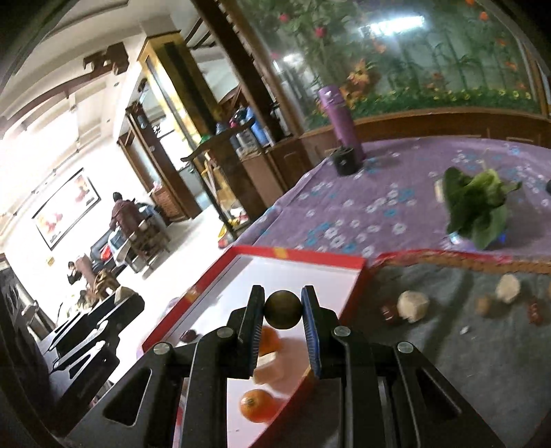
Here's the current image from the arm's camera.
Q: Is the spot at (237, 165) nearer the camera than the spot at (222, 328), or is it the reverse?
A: The spot at (222, 328).
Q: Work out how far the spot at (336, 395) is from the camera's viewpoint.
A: Around 14.0 cm.
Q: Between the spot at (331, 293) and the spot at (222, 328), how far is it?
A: Around 17.8 cm.
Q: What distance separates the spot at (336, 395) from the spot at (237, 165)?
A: Around 110.8 cm.
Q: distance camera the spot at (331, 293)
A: Around 23.5 cm.
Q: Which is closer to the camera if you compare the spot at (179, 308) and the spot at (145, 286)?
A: The spot at (179, 308).
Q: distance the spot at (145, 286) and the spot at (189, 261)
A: Around 80.2 cm.
